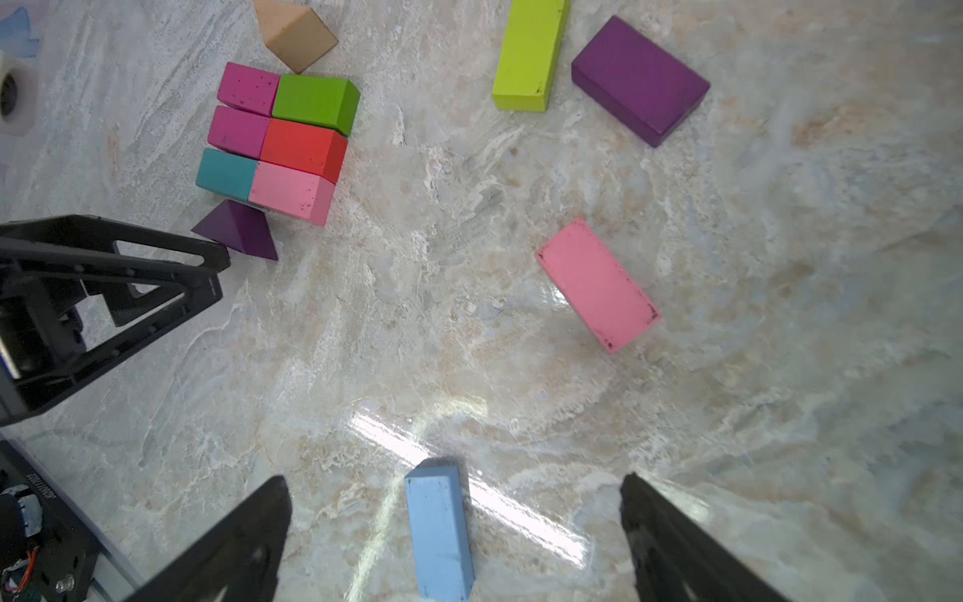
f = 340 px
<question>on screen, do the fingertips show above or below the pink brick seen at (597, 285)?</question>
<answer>below</answer>
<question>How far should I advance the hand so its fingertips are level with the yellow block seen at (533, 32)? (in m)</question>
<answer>approx. 0.165 metres</answer>
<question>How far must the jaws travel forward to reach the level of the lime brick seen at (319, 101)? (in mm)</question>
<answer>approx. 198 millimetres</answer>
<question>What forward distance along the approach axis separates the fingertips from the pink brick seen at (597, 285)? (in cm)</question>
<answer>approx. 9.0 centimetres</answer>
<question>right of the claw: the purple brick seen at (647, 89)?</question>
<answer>yes</answer>
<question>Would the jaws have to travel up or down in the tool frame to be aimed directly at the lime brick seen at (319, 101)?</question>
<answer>up</answer>
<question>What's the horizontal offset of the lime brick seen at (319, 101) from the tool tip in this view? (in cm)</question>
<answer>9.8 centimetres left</answer>
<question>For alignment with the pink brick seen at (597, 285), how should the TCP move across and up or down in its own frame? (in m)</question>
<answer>0.066 metres right / 0.020 metres up</answer>
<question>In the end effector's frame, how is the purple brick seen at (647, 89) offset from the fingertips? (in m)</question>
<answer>0.090 metres right / 0.101 metres up / 0.129 metres forward</answer>
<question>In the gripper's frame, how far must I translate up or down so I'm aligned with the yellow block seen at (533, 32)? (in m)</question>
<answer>0.128 metres up</answer>
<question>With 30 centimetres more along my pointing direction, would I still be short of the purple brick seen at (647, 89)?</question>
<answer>no</answer>
